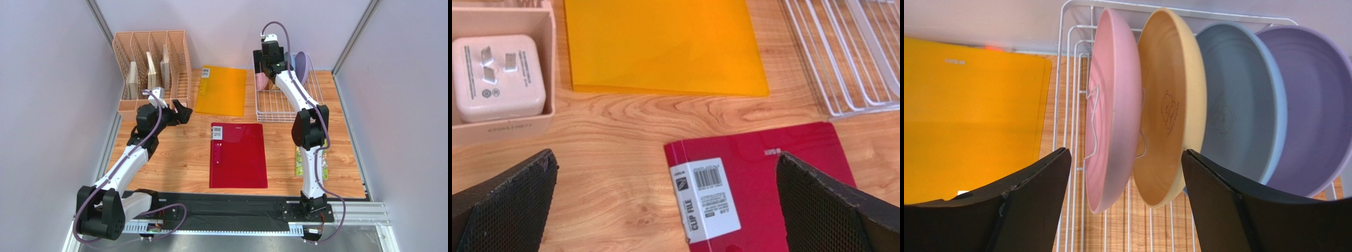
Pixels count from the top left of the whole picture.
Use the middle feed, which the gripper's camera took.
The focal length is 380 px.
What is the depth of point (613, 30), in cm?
37.3
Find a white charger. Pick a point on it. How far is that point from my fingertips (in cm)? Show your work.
Where the fingertips would meet: pixel (664, 160), depth ~ 14.9 cm
White charger: pixel (498, 78), depth ~ 25.7 cm
Ahead = object depth - fingertip depth = 25.7 - 14.9 = 10.8 cm
Right of the fingertips ~ -11.3 cm
Down from the fingertips ~ -4.2 cm
Straight-line distance = sqrt(ahead**2 + right**2 + down**2) = sqrt(10.8**2 + (-11.3)**2 + (-4.2)**2) = 16.2 cm
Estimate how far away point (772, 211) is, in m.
0.388
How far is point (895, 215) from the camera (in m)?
0.086
